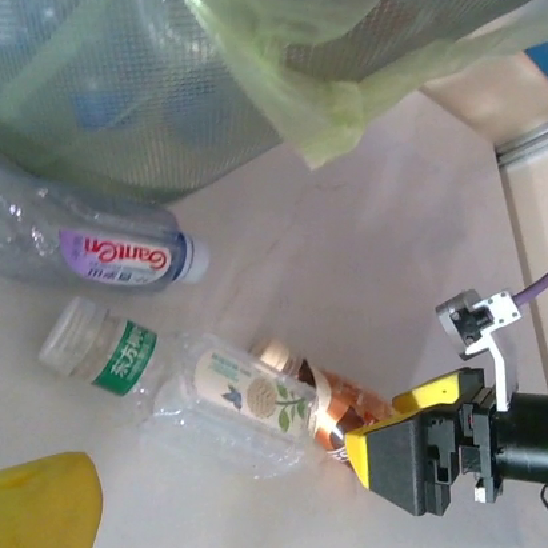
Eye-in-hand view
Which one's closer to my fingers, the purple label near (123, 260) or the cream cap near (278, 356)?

It would be the purple label.

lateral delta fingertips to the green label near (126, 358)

10.9 centimetres to the left.

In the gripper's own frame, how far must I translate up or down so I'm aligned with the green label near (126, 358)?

The up/down offset of the green label near (126, 358) from the tool axis, in the tool frame, is 8.5 centimetres down.

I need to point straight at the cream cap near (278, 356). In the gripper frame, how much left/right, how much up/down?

In the tool frame, pointing the fingers straight at the cream cap near (278, 356) calls for a shift of 3.7 centimetres to the left and 13.4 centimetres down.

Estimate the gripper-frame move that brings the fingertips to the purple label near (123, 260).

It's 11.5 centimetres to the left, 4.2 centimetres down and 19.5 centimetres forward in the gripper's frame.

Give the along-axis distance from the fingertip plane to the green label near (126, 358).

16.4 centimetres more.

